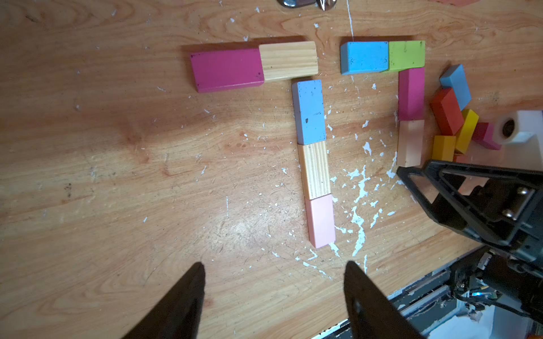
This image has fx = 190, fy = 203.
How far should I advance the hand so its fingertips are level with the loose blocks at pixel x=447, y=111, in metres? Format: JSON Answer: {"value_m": 0.212}
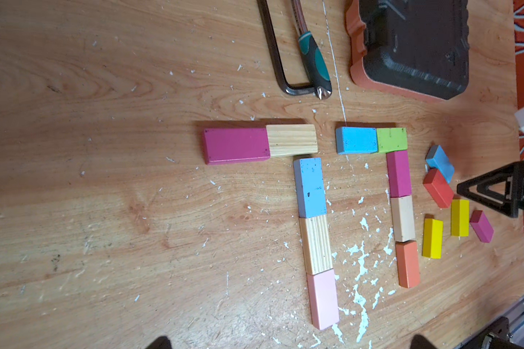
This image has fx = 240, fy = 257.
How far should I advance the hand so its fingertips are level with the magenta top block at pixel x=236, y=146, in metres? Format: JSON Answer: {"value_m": 0.164}
